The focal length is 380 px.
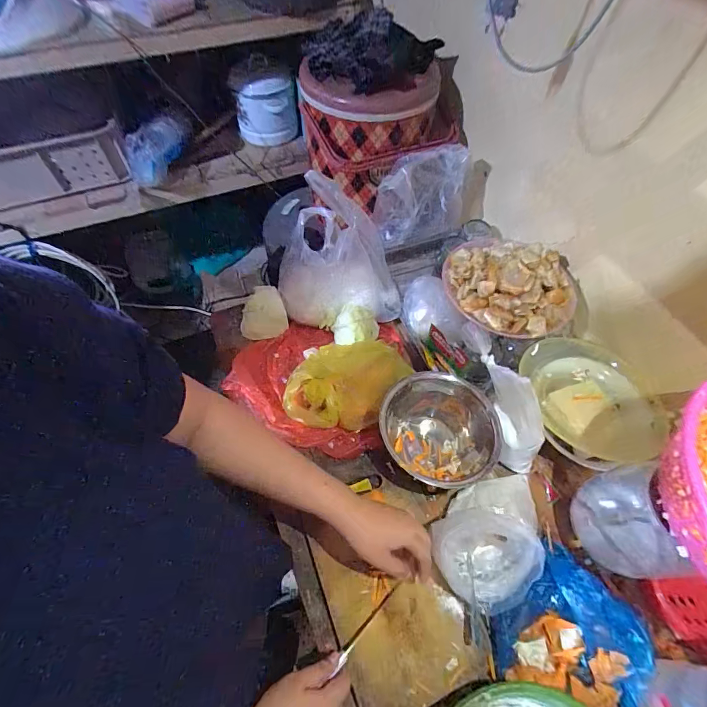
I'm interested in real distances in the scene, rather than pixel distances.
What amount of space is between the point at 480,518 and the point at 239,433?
302 mm

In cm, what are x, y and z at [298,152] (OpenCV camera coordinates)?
(-15.7, -57.8, 109.5)

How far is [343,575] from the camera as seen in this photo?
519 millimetres

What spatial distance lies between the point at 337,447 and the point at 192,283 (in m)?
1.156

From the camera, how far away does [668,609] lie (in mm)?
510

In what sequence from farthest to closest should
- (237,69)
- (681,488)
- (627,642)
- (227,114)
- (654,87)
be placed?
(227,114), (237,69), (654,87), (627,642), (681,488)

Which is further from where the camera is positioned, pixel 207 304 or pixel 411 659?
pixel 207 304

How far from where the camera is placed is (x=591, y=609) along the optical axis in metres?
0.448

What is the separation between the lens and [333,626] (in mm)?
492

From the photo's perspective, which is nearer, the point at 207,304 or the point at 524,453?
the point at 524,453

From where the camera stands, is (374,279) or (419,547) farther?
(374,279)

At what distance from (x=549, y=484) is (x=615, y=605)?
17.9cm

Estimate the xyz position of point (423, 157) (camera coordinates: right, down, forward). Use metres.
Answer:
(0.138, -0.390, 0.758)

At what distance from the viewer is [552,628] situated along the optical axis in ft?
1.568

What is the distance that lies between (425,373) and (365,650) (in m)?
0.369

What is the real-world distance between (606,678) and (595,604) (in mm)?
82

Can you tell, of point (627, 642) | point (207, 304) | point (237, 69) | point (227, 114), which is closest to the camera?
point (627, 642)

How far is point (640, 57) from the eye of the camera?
0.498 m

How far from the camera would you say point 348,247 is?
616 millimetres

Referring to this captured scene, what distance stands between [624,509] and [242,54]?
4.129 feet

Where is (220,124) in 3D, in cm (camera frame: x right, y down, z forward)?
(-42.3, -73.0, 121.7)

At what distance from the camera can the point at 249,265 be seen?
4.746 ft

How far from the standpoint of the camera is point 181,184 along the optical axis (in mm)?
1123
